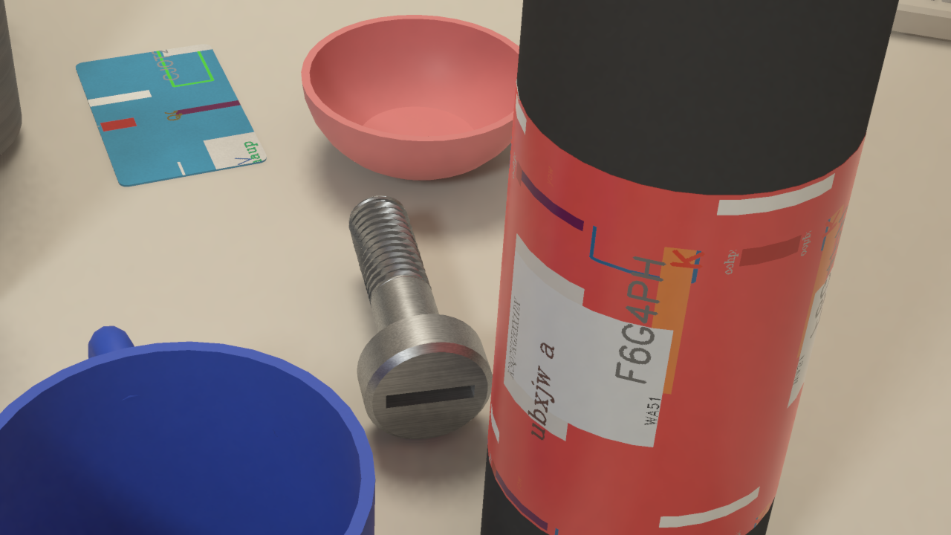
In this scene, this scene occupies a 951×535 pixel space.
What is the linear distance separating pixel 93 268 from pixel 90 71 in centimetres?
12.2

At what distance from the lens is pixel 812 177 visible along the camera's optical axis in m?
0.315

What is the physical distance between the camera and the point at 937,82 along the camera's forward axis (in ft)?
2.089

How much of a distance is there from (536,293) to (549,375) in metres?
0.021

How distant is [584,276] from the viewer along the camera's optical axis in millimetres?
332

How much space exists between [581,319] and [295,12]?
1.151 feet

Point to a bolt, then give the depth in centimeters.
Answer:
(413, 342), 44.0 centimeters

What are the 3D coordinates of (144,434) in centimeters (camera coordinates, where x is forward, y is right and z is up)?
(37.6, -8.0, -4.0)

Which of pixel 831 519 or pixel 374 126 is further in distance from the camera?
pixel 374 126

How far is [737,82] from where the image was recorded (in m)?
0.293

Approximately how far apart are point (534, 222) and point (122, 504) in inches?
5.15

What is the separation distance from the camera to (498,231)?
1.785ft

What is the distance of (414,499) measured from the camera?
44.4 cm

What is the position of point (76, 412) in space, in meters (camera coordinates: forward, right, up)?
(0.361, -0.092, -0.033)

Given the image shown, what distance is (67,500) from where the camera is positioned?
0.373m

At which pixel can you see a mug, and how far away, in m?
[183, 446], 0.382 m

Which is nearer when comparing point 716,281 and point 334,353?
point 716,281

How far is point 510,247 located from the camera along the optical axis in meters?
0.355

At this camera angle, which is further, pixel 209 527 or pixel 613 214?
pixel 209 527
